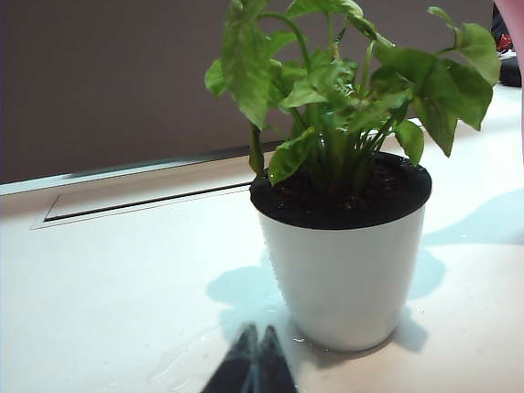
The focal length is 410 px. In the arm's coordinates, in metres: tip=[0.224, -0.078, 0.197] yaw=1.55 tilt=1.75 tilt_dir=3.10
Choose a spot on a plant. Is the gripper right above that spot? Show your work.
Plant: at (345, 109)
Spot straight below the gripper: below the picture
Gap right in the picture ≈ 0.036 m
Gap up in the picture ≈ 0.156 m
Picture right, in the arm's axes = (cos(yaw), sin(yaw)) = (cos(1.55), sin(1.55)) = (0.021, 1.000)
Picture up, in the arm's axes = (-sin(yaw), cos(yaw)) = (-1.000, 0.021)
Move = gap right × picture right + gap up × picture up = 0.036 × (0.021, 1.000) + 0.156 × (-1.000, 0.021) = (-0.155, 0.039) m
Target = tip + move = (0.224, -0.078) + (-0.155, 0.039) = (0.069, -0.039) m
Length of the move = √((-0.155)² + 0.039²) = 0.160 m
Lined up (within 0.02 m)? 0.160 ≥ 0.02, so no
